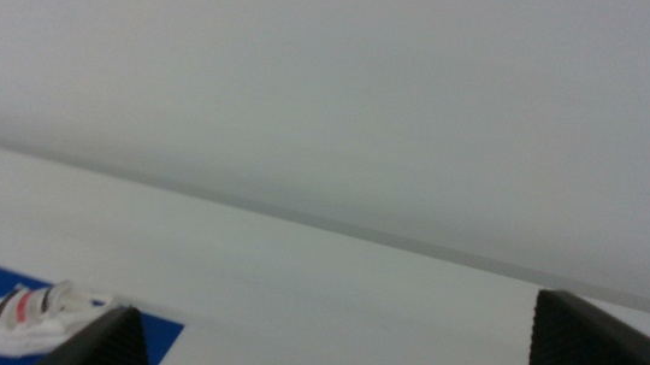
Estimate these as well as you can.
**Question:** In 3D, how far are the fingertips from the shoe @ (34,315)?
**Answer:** Looks like 39 cm.

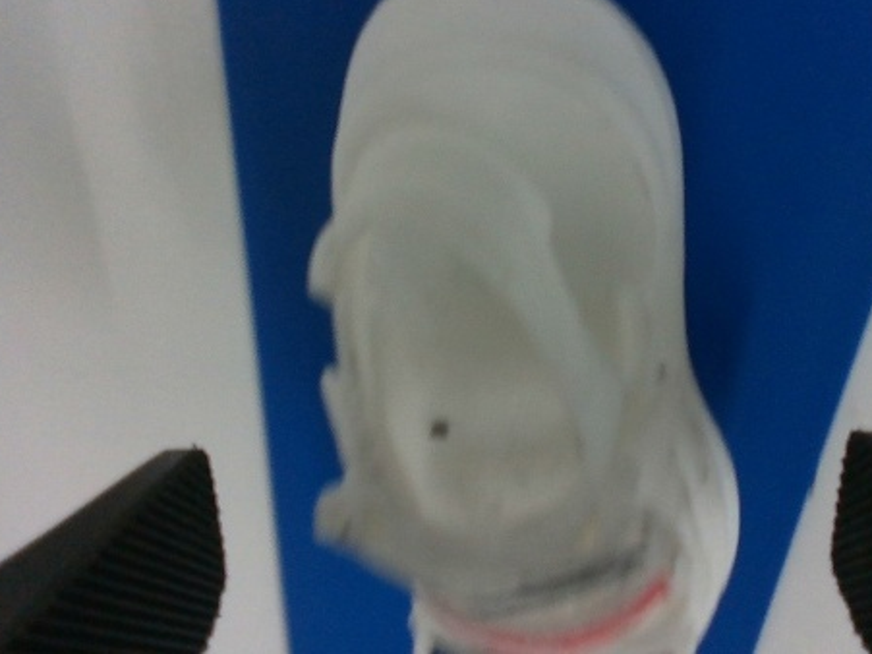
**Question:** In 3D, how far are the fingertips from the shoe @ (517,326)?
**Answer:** Looks like 3 cm.

